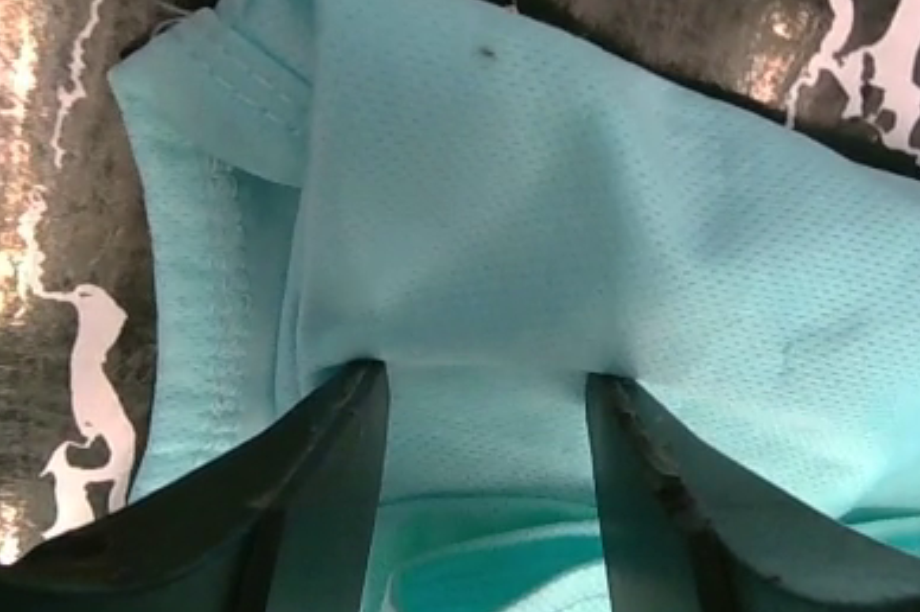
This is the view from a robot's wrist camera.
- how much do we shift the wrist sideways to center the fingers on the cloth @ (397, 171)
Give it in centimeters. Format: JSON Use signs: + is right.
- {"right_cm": -1.1}
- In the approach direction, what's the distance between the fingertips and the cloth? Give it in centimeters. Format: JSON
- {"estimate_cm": 0.9}
